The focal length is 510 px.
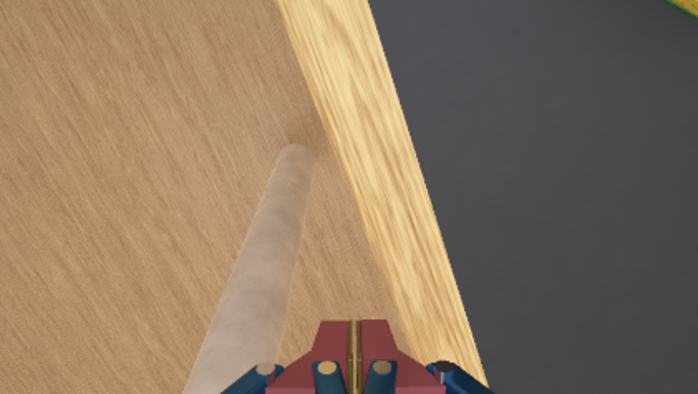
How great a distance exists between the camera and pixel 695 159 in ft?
0.665

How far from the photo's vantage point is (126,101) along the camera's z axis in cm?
114.3

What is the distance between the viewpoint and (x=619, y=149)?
7.92 inches

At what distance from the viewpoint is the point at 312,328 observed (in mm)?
1396

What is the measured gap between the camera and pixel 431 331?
23.8cm

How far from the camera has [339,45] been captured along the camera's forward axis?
0.186 m

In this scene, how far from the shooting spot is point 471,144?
0.201 meters

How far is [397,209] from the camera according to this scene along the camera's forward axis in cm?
21.3

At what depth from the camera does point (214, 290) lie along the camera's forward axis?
4.424 ft
